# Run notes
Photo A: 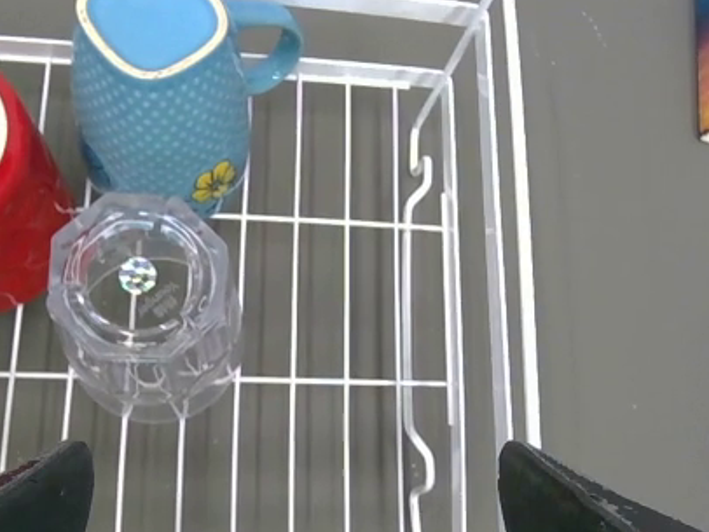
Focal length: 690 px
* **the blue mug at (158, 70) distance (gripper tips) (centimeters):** 16.7
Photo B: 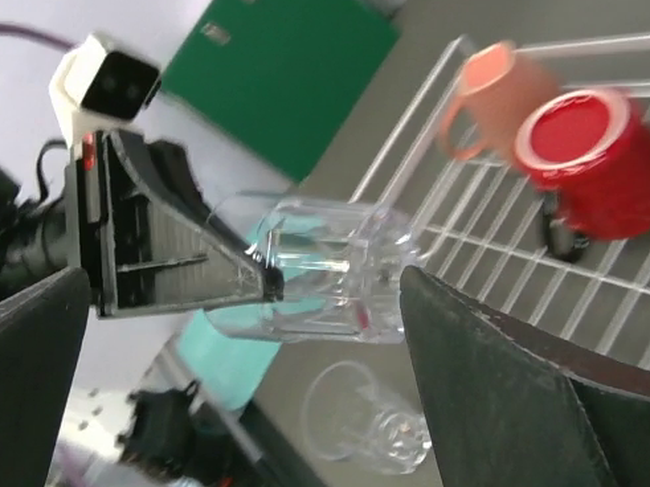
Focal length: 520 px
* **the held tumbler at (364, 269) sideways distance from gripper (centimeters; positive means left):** -5.0
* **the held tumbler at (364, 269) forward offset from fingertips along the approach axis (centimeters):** 4.2
